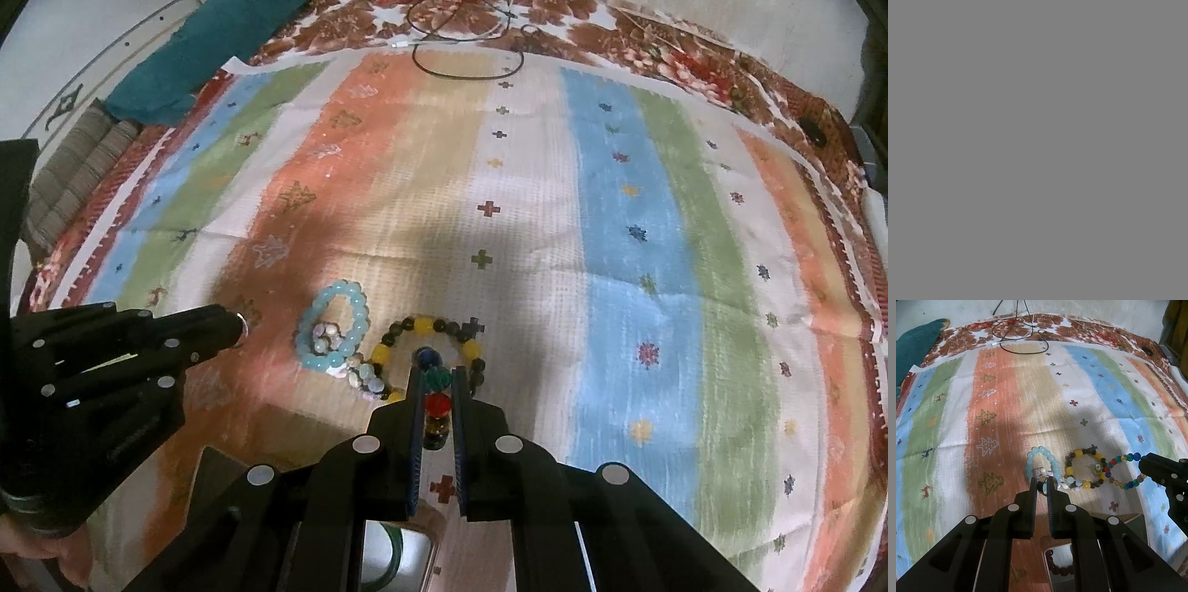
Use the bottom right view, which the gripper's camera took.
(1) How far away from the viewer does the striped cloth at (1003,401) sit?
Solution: Around 28 cm
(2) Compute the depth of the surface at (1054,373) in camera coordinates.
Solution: Around 34 cm
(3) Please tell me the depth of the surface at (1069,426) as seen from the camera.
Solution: Around 26 cm
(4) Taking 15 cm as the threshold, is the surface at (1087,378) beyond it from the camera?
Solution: Yes
